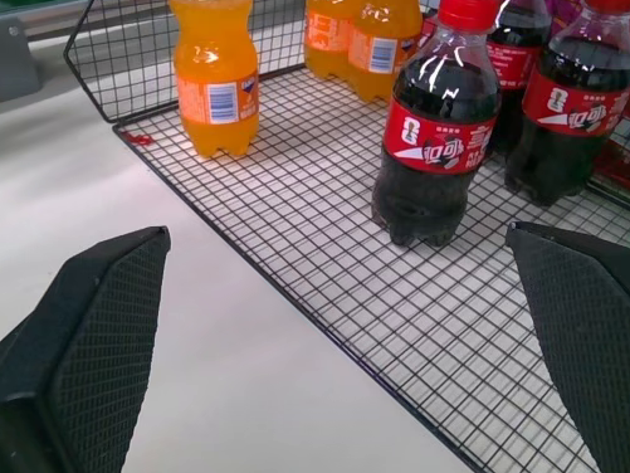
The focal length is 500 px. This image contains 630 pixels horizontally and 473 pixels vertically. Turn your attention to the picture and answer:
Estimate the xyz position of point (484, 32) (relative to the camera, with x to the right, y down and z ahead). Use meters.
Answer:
(0.087, -0.105, 0.253)

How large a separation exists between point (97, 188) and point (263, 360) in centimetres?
18.8

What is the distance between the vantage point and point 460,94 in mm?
265

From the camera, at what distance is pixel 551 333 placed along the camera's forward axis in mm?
87

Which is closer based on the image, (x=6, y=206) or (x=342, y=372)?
(x=342, y=372)

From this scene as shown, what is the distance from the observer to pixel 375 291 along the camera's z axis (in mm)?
308

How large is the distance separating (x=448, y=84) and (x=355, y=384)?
16.5 centimetres

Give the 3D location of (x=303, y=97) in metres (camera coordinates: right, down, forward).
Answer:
(-0.011, -0.136, 0.478)

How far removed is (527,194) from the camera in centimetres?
38.1

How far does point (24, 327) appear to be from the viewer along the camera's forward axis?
2.48 inches

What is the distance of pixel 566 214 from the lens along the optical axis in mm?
380

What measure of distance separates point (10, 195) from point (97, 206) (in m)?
0.06

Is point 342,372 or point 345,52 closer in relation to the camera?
point 342,372

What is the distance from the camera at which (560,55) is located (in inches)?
12.31

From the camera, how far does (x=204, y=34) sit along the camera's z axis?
0.33m

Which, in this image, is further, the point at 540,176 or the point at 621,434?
the point at 540,176

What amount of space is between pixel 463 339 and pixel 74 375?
0.26 meters

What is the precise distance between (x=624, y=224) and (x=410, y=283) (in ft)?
0.60

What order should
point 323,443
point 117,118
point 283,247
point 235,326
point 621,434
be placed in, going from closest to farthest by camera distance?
point 621,434
point 323,443
point 235,326
point 283,247
point 117,118

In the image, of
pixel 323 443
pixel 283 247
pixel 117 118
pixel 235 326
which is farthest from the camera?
pixel 117 118

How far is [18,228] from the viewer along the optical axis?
317 millimetres

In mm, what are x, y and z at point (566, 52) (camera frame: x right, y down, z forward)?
(157, -115, 310)

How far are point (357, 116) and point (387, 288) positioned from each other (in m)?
0.20
